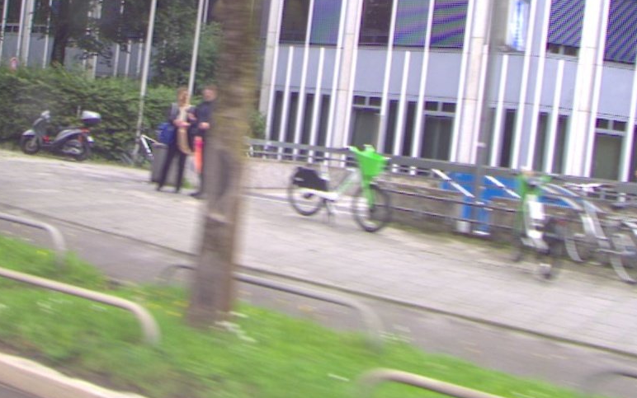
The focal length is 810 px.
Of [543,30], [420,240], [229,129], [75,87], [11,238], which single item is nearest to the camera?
[229,129]

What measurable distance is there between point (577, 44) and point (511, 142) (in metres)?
3.93

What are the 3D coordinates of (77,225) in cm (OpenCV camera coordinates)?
(-282, 30, 929)

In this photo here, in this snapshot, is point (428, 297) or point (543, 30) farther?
point (543, 30)

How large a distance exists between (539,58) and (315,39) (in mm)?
7146

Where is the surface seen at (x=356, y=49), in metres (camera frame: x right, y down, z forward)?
(1.18, -4.67, 26.35)

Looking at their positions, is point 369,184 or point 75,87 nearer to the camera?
point 369,184

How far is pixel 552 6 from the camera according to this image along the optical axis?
23.7 meters

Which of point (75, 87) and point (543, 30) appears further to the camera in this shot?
point (543, 30)

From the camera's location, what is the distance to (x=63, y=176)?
548 inches

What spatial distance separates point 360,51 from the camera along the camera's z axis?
26.3 metres

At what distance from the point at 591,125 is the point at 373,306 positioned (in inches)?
736

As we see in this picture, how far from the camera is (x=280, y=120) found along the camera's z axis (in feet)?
91.8

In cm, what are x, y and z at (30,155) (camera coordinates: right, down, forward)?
(-709, -101, 1932)

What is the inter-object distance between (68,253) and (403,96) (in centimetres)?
1926

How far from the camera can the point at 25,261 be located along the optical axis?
23.1 ft

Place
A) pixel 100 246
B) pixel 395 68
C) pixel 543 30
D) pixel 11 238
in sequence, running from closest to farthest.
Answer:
pixel 11 238 < pixel 100 246 < pixel 543 30 < pixel 395 68

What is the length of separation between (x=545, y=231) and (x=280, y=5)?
19828mm

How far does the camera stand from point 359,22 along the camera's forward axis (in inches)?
1036

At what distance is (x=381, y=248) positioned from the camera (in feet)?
34.8

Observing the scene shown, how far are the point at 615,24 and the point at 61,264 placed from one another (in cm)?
2098

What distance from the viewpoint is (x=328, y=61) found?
88.2 ft

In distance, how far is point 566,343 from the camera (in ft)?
23.2
